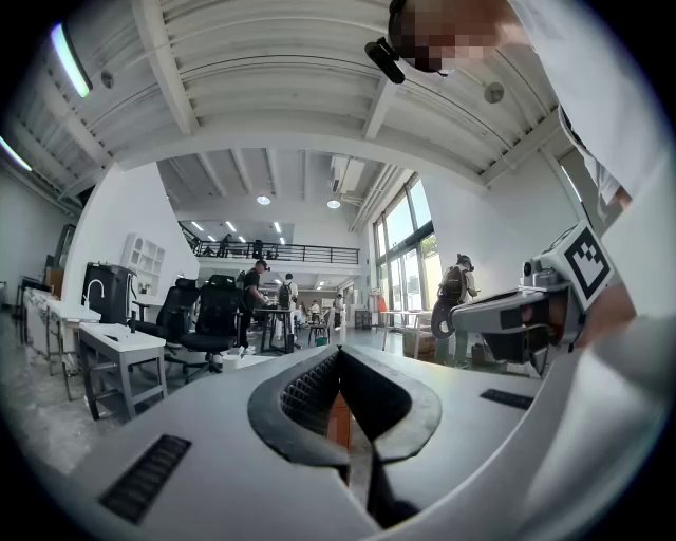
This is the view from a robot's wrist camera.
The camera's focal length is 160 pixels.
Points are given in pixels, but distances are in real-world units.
What is the distance between point (x=306, y=172) and point (x=372, y=258), measured point to point?
Answer:
Looks like 4.42 m.
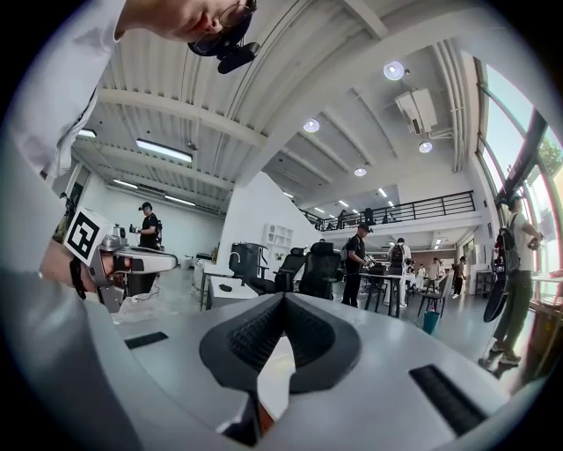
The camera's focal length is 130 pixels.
What is the distance between point (x=288, y=158) and point (x=170, y=243), measured point to point?
Answer:
Looks like 6.94 m.
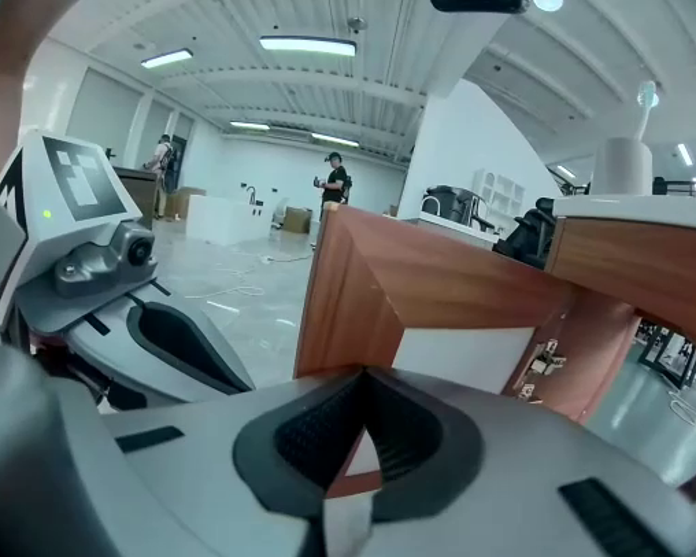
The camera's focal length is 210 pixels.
What is the distance between point (x=502, y=172) and point (x=199, y=205), measured point to point?
Answer:
Looks like 5.07 m.
